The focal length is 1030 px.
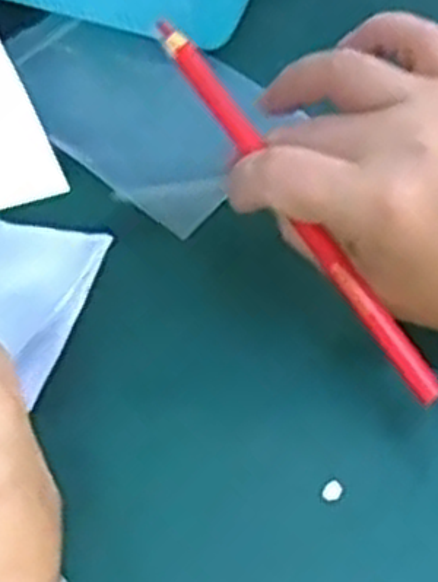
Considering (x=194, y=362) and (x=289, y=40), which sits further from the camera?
(x=289, y=40)

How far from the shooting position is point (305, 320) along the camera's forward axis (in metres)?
0.390

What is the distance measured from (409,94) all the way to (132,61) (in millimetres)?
154

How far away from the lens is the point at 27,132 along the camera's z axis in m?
0.359

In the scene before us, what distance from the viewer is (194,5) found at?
406 millimetres

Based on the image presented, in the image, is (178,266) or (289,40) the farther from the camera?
(289,40)

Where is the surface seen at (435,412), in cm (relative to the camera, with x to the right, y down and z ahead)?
(7.8, 4.4, 37.1)

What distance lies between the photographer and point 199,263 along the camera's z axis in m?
0.401

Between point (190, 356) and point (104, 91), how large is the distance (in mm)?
132

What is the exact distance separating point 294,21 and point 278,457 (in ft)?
0.729

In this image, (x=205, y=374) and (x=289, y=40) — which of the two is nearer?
(x=205, y=374)

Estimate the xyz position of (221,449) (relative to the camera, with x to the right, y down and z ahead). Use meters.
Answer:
(0.001, 0.054, 0.356)

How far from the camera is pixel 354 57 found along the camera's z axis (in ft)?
1.134

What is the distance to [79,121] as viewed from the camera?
432mm

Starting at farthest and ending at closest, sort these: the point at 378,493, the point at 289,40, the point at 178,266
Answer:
the point at 289,40 → the point at 178,266 → the point at 378,493

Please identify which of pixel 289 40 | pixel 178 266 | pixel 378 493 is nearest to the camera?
pixel 378 493

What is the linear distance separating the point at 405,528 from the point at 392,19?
17.4 cm

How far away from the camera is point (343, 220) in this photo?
0.327 metres

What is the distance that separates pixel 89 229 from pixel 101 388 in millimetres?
70

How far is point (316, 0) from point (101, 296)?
0.637 feet

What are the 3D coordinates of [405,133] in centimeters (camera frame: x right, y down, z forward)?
(6.0, -5.1, 32.8)

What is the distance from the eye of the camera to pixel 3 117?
357 mm

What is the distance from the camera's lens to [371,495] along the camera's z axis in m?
0.355
